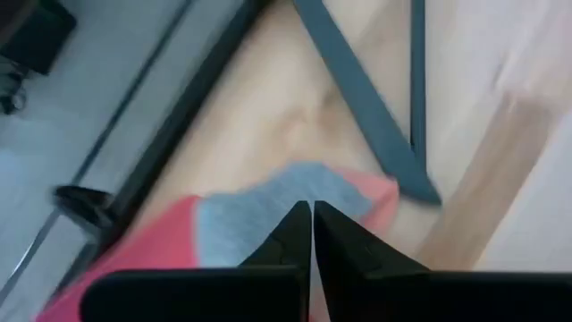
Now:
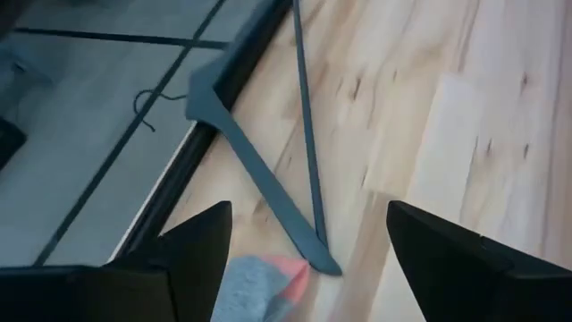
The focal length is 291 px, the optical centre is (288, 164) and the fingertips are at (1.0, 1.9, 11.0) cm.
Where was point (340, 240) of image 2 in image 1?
[446, 155]
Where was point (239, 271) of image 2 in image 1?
[300, 180]
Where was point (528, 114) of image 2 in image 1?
out of view
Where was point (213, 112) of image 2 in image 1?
out of view
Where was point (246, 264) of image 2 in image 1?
[311, 174]
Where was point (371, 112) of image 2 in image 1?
out of view
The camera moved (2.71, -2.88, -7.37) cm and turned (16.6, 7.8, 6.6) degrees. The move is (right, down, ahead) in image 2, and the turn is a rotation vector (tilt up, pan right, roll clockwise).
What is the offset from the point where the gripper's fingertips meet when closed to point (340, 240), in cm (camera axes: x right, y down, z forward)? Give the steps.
Same point in image 1: (446, 155)
Lens distortion: small
Corrected for the turn = (446, 155) rotated by (-16.6, -7.8, -6.6) degrees = (404, 223)
Shift in x = 404 − 340 = 64 px
Pixels from centre = 404 − 288 = 116 px
Depth = (focal length × move right − pixels from centre × move ahead) ÷ shift = (291 × 2.71 − 116 × (-7.37)) ÷ 64 = (788.61 − (-854.92)) ÷ 64 = 1643.53 ÷ 64 = 25.7 cm
Right of the camera = (x − centre x) × depth ÷ focal length = (340 − 288) × 25.7 ÷ 291 = 4.6 cm
Down from the camera = (y − centre y) × depth ÷ focal length = (240 − 164) × 25.7 ÷ 291 = 6.7 cm
Offset = (right, down, depth) − fingertips = (4.6, 6.7, 25.7) − (1.0, 1.9, 11.0) = (3.6, 4.8, 14.7) cm
Between the fingers? no
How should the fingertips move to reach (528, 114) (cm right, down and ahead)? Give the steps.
Same point in image 1: out of view, so can't triangulate
Depth by eye ≈ 25.7 cm
Right of the camera ≈ 21.6 cm
Down from the camera ≈ -4.4 cm
Offset = (right, down, depth) − fingertips = (21.6, -4.4, 25.7) − (1.0, 1.9, 11.0) = (20.6, -6.3, 14.7) cm
Between the fingers? no
